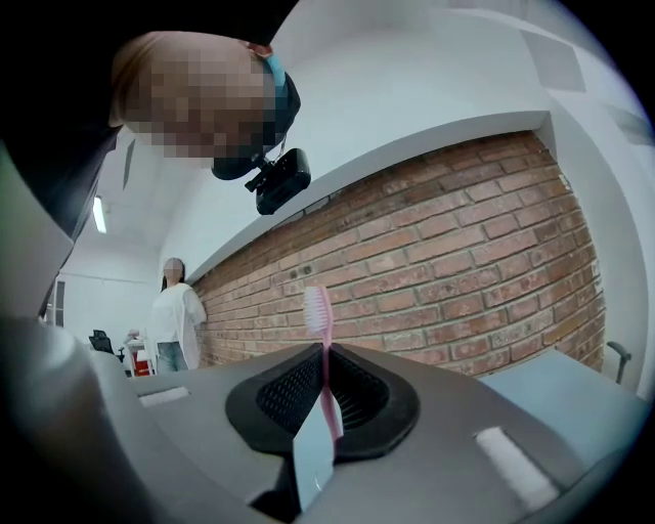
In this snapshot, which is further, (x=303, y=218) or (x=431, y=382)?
(x=303, y=218)

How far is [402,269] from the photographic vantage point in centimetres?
41.3

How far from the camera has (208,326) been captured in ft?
3.20

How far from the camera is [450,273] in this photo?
1.145ft

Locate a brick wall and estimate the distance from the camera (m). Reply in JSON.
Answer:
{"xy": [462, 266], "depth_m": 0.336}

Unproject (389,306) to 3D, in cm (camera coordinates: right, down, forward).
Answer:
(17.2, 11.8, 41.9)

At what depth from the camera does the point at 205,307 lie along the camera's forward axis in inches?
40.35

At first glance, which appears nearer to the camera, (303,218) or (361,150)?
(361,150)

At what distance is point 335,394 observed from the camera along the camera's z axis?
91 mm

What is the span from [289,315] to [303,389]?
0.55 m

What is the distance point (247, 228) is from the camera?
23.55 inches

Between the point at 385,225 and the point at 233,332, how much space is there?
95.1 centimetres

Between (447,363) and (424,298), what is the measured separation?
0.20 metres

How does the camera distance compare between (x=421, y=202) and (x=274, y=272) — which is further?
(x=274, y=272)

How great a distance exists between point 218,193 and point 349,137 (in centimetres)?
88.8

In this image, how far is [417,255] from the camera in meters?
0.40

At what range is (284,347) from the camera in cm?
58.7

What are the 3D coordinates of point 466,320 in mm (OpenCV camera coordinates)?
(357, 145, 313)
